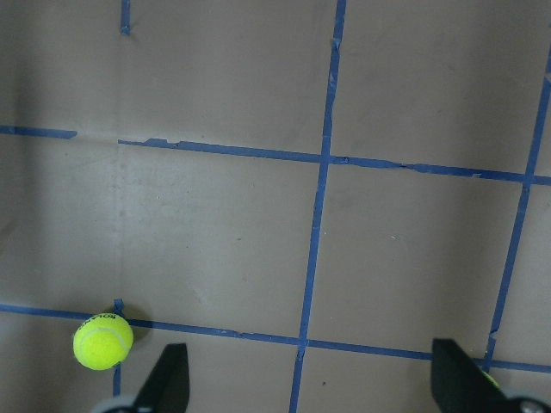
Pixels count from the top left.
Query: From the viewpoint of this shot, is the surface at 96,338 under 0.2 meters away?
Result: no
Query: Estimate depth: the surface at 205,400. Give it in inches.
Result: about 21.4 inches
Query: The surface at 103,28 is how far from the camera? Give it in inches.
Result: about 18.0 inches
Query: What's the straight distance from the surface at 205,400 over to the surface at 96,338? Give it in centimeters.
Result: about 17.5 centimeters
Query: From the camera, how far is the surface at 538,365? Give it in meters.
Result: about 0.507 meters
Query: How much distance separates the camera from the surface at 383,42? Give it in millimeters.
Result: about 444 millimeters
